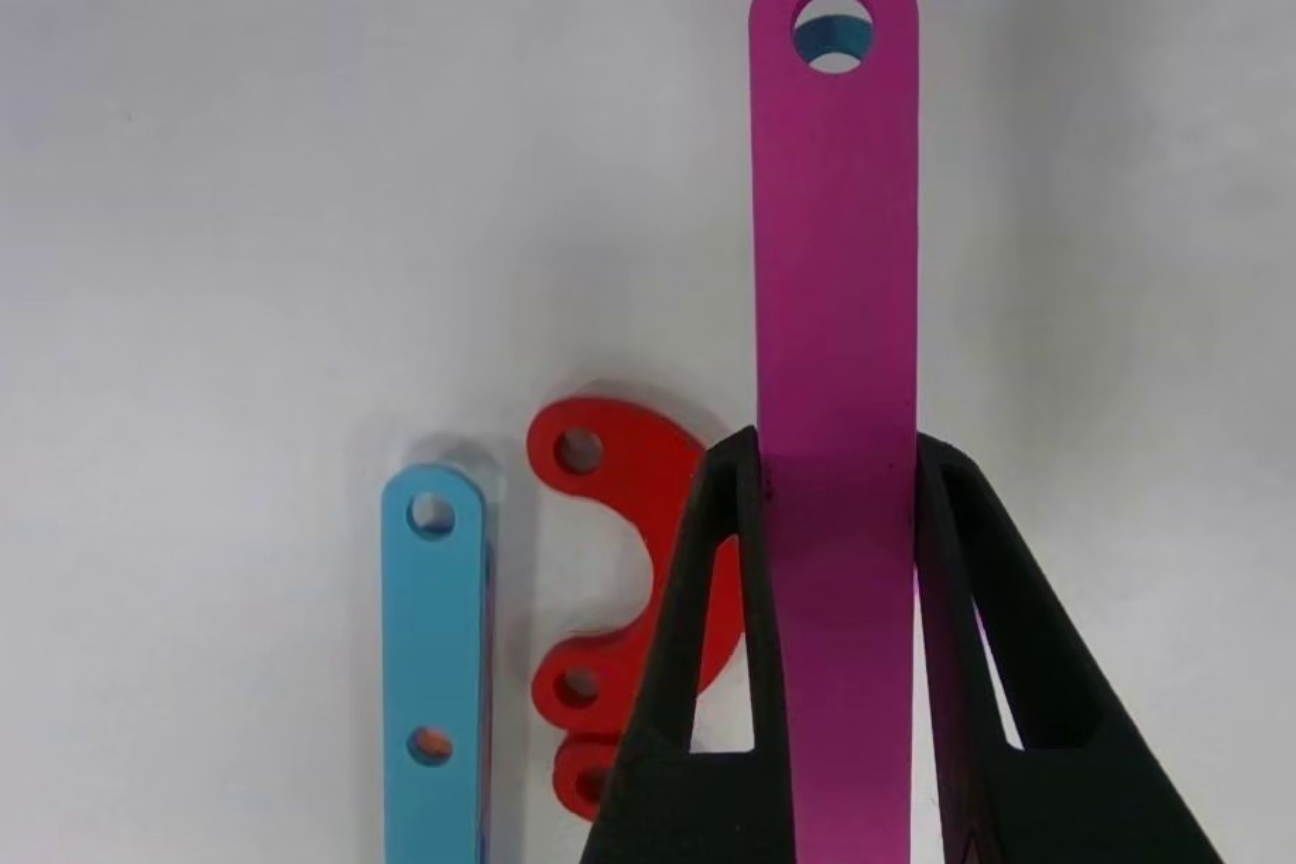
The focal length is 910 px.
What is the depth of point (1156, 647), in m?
0.193
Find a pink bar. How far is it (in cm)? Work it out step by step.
Pixel: (835, 281)
Opposite edges: (761, 452), (915, 452)
Apparent size = 915 - 761 = 154 px
Actual size: about 2.0 cm
Depth = focal length * actual size / apparent size = 910 * 2.0 / 154 = 11.8 cm
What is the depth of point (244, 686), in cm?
19.9
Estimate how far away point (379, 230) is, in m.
0.175
